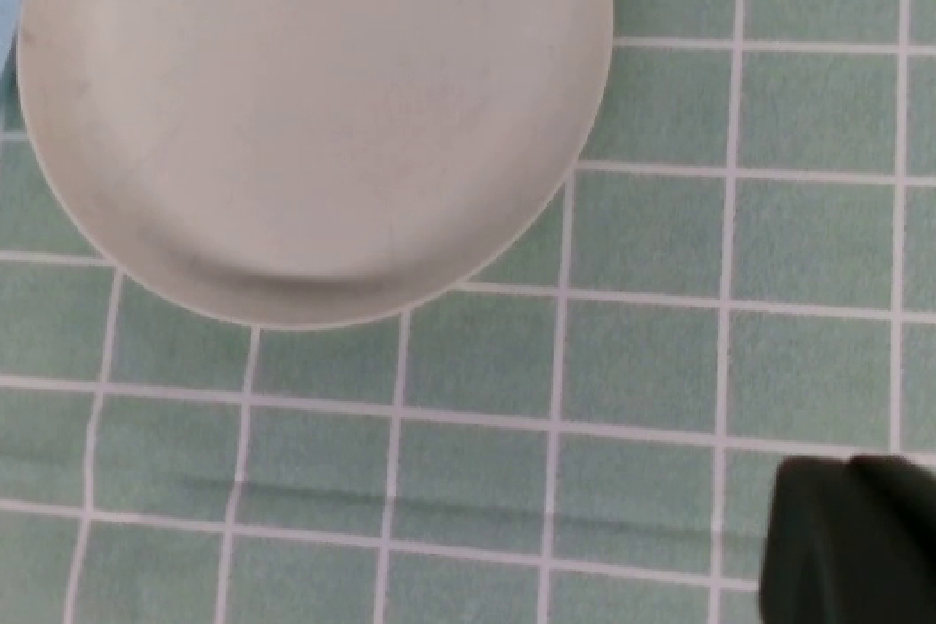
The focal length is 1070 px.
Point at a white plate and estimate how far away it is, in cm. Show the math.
Pixel: (316, 36)
Endpoints: (18, 62), (608, 62)
Span in pixels = 608 - 18 = 590 px
Real span ~ 19.2 cm
Distance = focal length * real span / span in pixels = 1070 * 19.2 / 590 = 34.8 cm
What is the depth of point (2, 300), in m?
0.37
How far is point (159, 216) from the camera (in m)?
0.36
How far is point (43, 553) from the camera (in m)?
0.35
